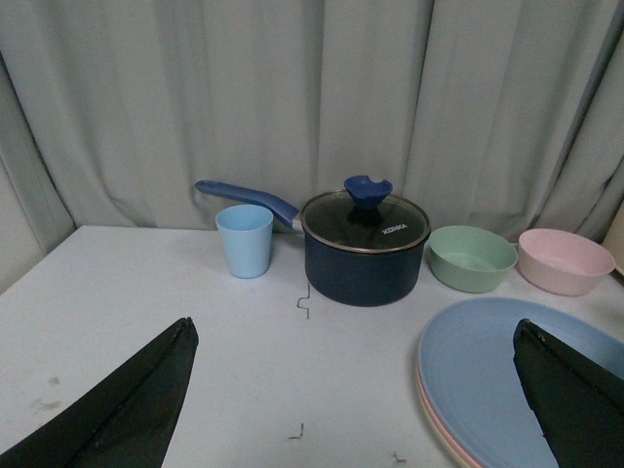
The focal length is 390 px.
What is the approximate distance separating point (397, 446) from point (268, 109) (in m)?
0.417

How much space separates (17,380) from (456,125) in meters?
0.591

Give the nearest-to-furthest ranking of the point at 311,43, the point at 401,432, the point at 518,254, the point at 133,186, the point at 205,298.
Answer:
1. the point at 401,432
2. the point at 311,43
3. the point at 205,298
4. the point at 518,254
5. the point at 133,186

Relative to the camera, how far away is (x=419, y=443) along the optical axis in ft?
1.106

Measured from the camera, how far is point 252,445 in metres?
0.336

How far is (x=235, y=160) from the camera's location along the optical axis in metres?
0.558

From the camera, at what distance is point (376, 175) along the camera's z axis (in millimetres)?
572

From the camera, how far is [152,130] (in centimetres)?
53.6

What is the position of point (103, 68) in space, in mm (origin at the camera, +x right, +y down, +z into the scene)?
(-272, -224, 505)

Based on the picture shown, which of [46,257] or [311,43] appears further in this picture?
[46,257]

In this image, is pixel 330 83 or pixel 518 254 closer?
pixel 330 83

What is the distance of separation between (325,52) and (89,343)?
0.439 metres

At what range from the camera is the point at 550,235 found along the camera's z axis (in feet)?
1.960

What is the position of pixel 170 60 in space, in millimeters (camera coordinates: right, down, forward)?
(-178, -225, 487)

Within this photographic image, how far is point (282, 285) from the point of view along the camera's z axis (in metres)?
0.537

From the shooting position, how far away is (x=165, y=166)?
1.875 ft

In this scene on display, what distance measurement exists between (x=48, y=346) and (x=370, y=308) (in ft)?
1.251
